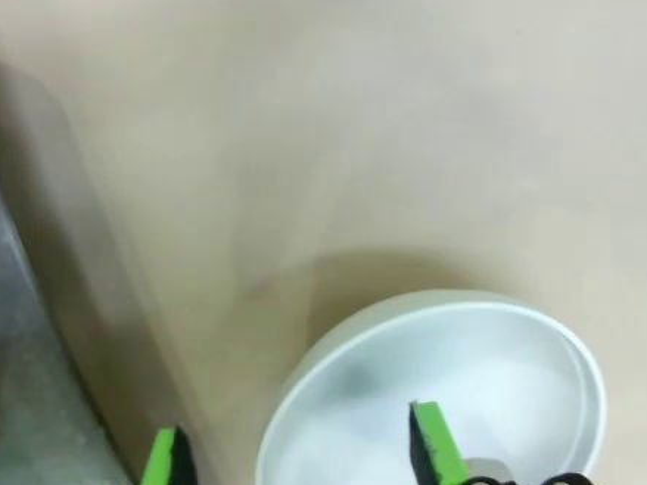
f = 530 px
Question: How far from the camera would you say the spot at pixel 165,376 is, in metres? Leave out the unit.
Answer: 0.181

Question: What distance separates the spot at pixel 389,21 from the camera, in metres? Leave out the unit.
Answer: 0.158

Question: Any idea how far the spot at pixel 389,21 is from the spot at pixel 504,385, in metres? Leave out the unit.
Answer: 0.120

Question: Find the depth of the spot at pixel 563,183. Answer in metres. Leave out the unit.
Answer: 0.179

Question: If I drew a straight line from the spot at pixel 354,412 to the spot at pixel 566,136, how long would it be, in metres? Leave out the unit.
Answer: 0.119

